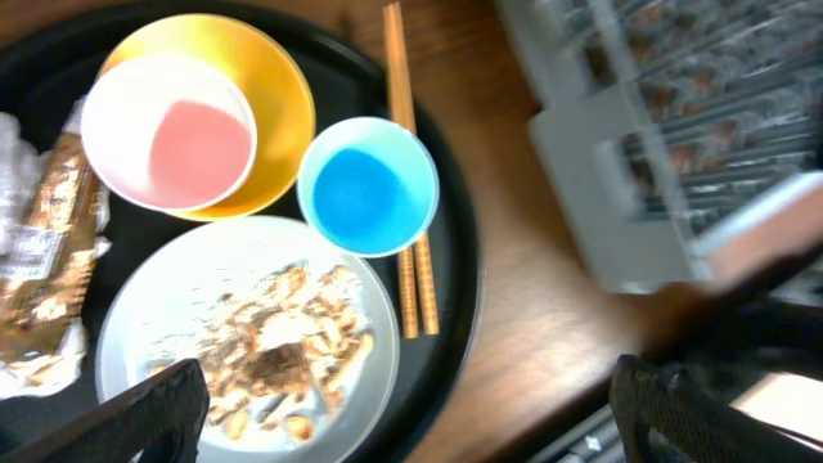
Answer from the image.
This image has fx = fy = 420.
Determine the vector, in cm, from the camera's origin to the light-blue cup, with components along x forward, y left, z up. (30.7, 3.3, 4.3)
